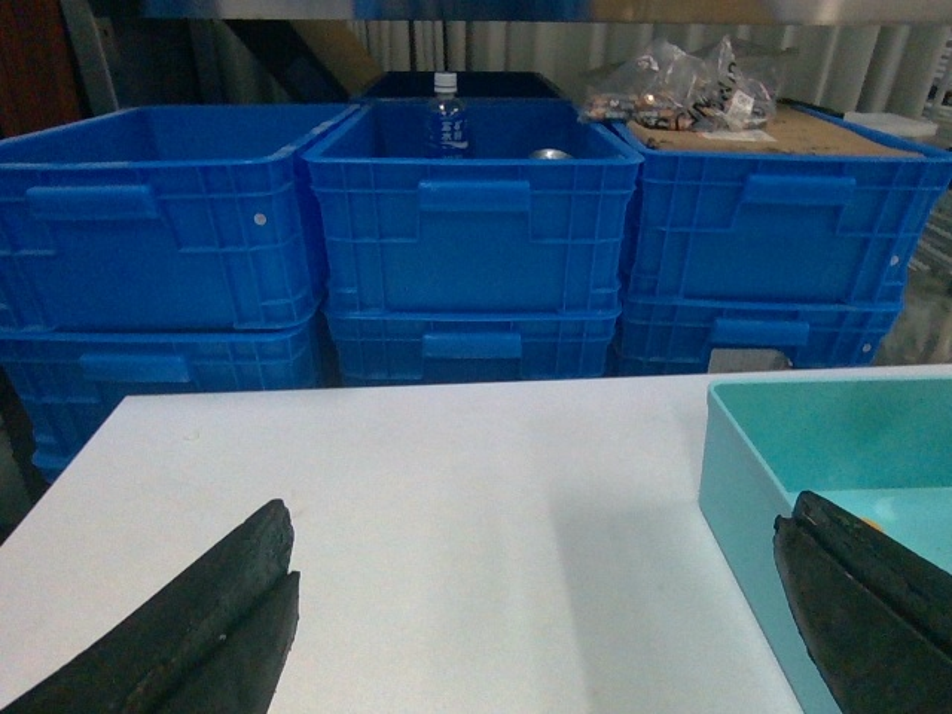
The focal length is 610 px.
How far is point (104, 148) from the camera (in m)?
0.719
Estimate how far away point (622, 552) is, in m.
0.412
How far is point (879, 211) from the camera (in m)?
0.611
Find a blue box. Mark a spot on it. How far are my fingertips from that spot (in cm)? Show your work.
Where the fingertips would meet: at (541, 508), depth ≈ 10.0 cm
Blue box: at (494, 231), depth ≈ 57.8 cm
Ahead = object depth - fingertip depth = 57.8 - 10.0 = 47.8 cm
Right of the fingertips ≈ -0.3 cm
Down from the fingertips ≈ -15.8 cm
Straight-line distance = √(ahead² + right² + down²) = √(47.8² + (-0.3)² + (-15.8)²) = 50.3 cm
